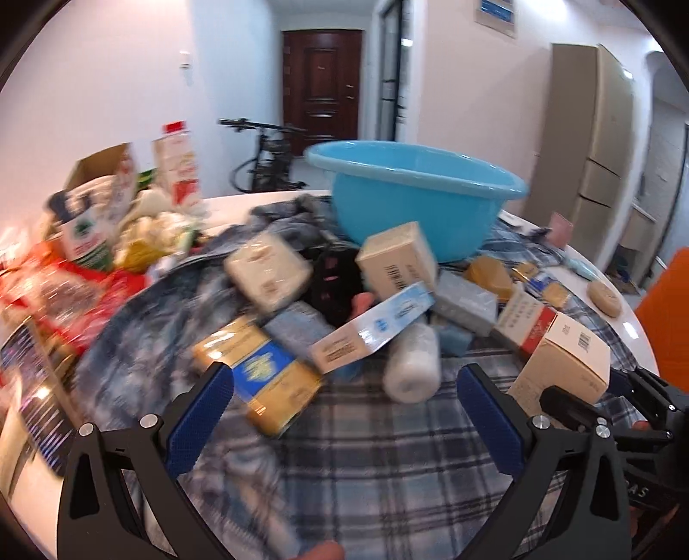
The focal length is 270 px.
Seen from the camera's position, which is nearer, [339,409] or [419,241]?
[339,409]

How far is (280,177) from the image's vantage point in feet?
5.715

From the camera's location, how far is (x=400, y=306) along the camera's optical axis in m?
0.177

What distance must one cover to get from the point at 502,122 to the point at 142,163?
6.482ft

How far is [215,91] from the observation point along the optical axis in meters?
1.181

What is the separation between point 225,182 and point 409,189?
70.20 inches

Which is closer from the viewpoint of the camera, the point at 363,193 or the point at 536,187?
the point at 363,193

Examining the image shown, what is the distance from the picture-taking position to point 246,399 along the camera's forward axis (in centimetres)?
15.0

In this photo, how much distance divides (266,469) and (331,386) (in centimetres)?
8.6

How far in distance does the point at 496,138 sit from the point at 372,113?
2081 mm

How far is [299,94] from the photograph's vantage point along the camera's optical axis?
3.083m

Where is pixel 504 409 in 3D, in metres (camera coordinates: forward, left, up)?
(0.068, -0.052, -0.039)

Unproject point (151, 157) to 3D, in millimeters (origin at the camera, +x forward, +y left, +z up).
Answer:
(778, 787, 537)

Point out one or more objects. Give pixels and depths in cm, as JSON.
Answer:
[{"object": "white roll", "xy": [411, 362], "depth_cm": 16.4}, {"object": "plaid cloth", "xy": [366, 452], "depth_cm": 15.5}, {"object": "blue basin", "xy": [413, 202], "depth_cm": 24.0}]

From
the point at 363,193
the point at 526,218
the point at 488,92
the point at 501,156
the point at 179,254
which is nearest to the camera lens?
the point at 363,193

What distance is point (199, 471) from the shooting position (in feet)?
0.394

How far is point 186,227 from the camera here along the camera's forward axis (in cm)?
33.4

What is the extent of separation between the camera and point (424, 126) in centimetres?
130.4
